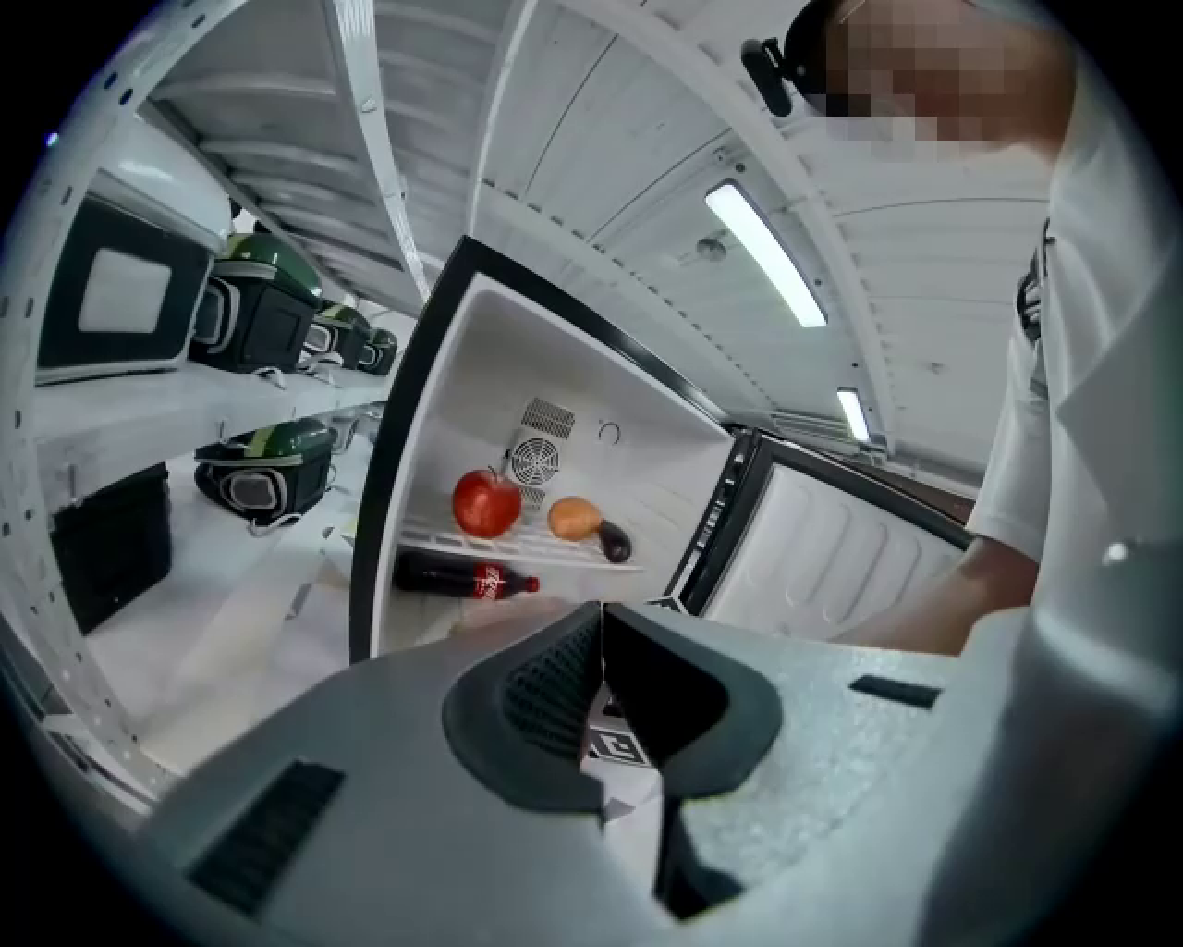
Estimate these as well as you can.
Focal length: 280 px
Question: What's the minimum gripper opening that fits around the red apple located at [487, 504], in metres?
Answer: 0.075

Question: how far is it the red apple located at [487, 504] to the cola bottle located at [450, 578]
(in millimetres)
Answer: 193

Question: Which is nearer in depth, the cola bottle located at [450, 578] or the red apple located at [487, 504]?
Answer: red apple

